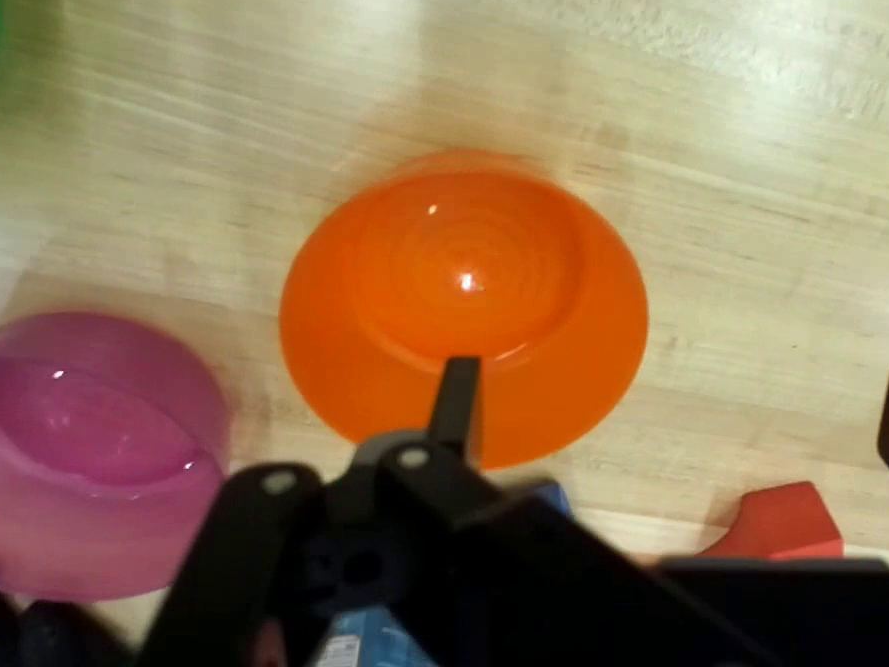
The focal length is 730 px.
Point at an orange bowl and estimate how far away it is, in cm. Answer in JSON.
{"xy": [463, 263], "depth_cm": 27.4}
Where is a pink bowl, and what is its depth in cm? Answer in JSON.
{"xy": [72, 415], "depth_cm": 28.5}
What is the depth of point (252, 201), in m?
0.257
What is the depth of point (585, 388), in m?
0.260
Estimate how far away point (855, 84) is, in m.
0.255
